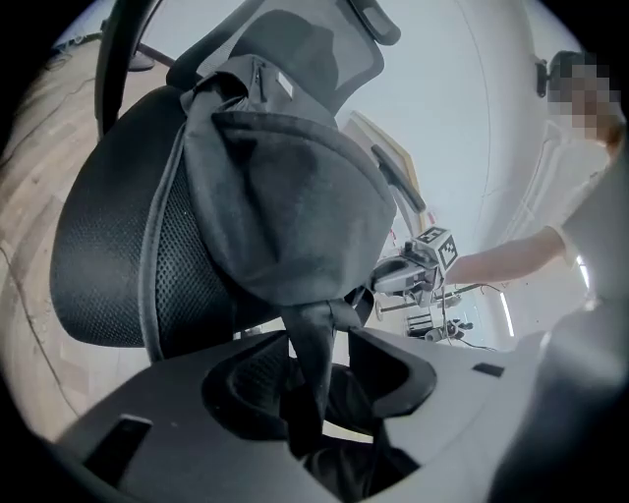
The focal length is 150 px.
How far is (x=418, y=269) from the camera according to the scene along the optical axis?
23.8 cm

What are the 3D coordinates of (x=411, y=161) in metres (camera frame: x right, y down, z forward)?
(0.347, -0.333, 0.431)

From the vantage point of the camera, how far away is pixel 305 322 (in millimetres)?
80

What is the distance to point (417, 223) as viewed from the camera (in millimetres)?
741

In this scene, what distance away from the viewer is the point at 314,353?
8.2 cm

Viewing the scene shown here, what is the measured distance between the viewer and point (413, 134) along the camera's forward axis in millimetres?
1021

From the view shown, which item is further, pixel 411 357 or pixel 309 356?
pixel 309 356

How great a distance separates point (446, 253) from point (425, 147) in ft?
5.41

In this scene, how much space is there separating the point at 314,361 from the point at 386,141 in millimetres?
769

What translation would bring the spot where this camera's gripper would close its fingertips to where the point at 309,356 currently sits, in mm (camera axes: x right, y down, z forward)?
(-12, 11, -28)

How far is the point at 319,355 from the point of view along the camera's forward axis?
0.272 feet

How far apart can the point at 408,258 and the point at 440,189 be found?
2.09 meters

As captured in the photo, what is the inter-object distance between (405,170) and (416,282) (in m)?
0.46

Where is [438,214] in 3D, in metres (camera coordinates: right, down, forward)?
(1.795, -0.566, 1.756)

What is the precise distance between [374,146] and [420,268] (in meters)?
0.37

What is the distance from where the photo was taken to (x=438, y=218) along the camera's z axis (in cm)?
174.6

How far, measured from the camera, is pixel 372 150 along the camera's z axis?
375 mm

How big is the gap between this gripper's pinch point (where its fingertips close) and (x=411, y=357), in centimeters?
7.2

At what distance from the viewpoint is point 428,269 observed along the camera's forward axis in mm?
230

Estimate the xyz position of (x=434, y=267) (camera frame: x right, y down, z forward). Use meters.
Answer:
(0.214, 0.026, 0.223)

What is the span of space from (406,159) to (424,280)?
444 millimetres
